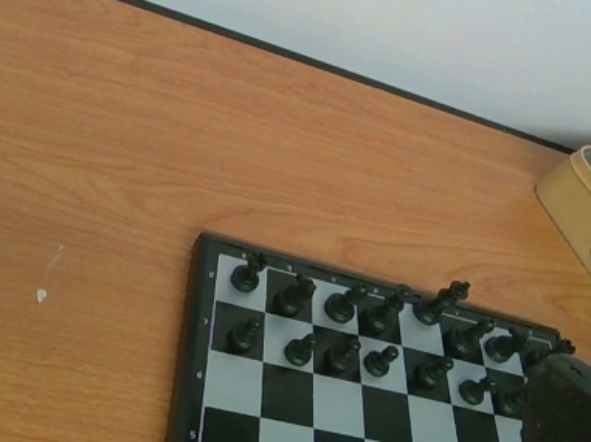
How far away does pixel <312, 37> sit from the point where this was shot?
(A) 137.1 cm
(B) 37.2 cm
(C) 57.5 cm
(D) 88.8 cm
C
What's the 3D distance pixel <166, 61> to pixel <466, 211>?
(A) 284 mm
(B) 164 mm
A
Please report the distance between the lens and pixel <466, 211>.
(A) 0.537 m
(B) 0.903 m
A
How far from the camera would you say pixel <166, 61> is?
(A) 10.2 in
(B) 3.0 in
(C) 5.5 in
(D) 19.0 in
D
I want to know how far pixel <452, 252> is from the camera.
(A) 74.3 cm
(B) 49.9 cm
B
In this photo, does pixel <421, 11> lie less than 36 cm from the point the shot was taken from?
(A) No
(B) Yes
A
